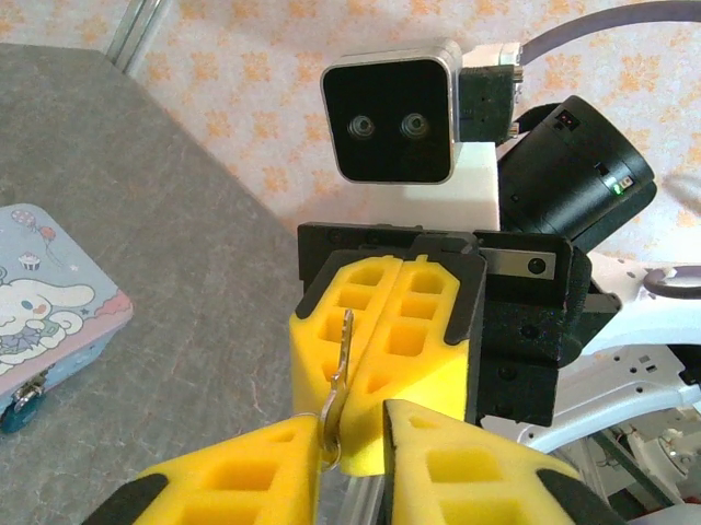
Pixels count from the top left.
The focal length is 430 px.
Question: Estimate the distance from the camera to the padlock located at (22, 408).
Answer: 11.8 inches.

Question: Tell me the distance between the camera and the tin located at (55, 312).
Answer: It's 12.2 inches away.

Question: How much is the distance from the tin located at (55, 312) to the point at (353, 219)?
Answer: They're about 20.5 inches apart.

Question: Judging from the image, how far is the point at (192, 207) from the padlock located at (22, 408)?
Answer: They're about 14.6 inches apart.

Question: How far is the point at (192, 207) from where the picture was taken?
Answer: That's 24.4 inches.

Question: If you measured from the camera, how much farther would the point at (148, 167) be than the point at (301, 440)?
Answer: Just about 21.0 inches.

